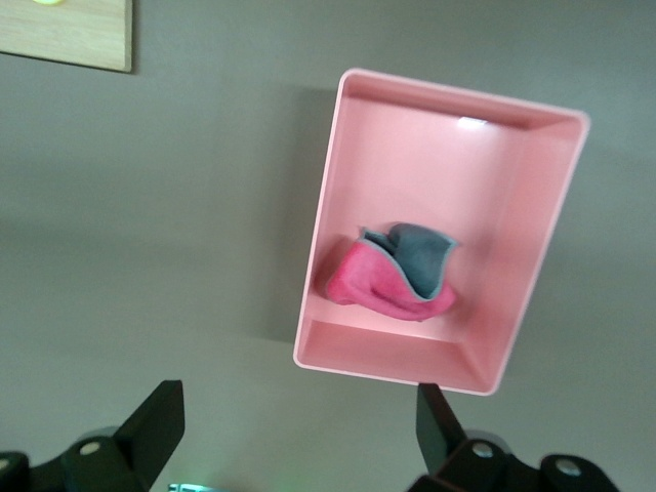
Which way must you shift to be aligned with the bin near 411,370: left or right? Right!
Looking down the gripper's axis, how far ahead of the tips is the bin near 411,370? Report lengths in centimeters. 30.7 centimetres forward.
